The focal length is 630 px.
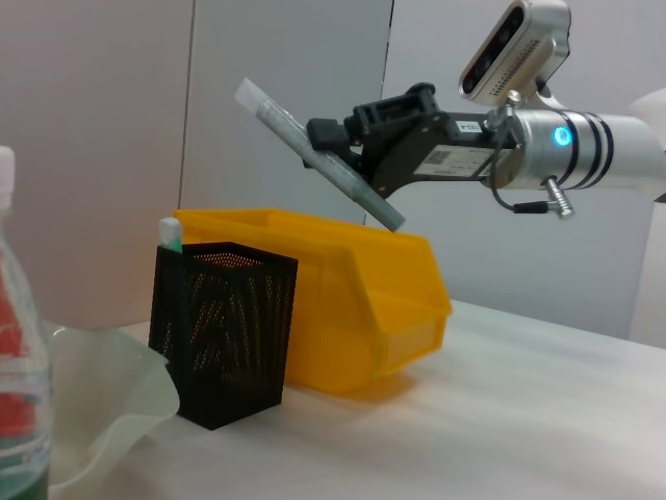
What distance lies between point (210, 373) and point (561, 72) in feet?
2.323

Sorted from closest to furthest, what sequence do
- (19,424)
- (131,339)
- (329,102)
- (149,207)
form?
(19,424) < (131,339) < (149,207) < (329,102)

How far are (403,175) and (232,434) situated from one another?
7.97 inches

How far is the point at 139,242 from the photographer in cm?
61.2

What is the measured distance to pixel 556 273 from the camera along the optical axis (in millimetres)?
928

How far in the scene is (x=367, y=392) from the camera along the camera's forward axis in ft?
1.703

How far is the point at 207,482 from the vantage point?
1.167 ft

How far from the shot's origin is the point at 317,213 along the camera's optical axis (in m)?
0.876

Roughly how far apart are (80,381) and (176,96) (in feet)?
1.043

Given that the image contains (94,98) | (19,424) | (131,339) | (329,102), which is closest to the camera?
(19,424)

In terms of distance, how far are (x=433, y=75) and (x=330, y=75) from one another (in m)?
0.187

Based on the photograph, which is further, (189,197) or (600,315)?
(600,315)

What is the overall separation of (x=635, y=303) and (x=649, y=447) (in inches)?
18.93

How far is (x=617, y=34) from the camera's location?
870mm

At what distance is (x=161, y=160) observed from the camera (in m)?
0.618

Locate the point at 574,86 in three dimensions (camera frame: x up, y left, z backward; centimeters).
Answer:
(23.1, -34.7, -89.1)

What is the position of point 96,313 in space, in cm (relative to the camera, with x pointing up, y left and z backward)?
(-5.5, 21.0, -58.6)

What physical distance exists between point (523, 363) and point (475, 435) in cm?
20.9

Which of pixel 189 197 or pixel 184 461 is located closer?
pixel 184 461

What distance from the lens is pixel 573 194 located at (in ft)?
2.978

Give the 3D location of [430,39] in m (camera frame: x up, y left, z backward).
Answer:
(0.315, -0.154, -0.940)

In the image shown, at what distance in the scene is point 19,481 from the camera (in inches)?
7.34
